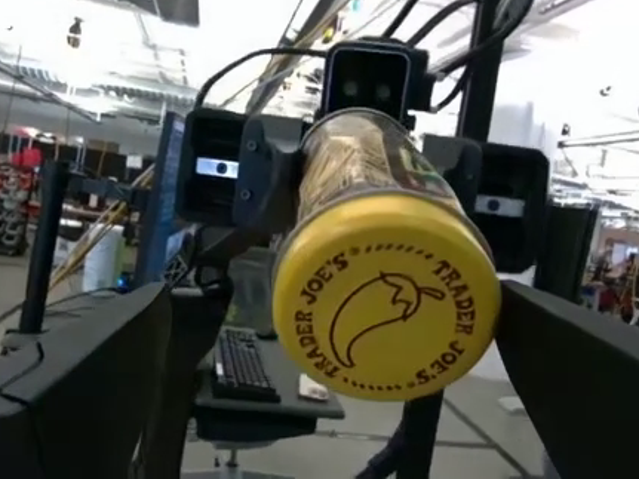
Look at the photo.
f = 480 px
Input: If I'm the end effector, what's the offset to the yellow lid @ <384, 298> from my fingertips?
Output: Right 1.0 cm, up 0.6 cm and back 0.9 cm.
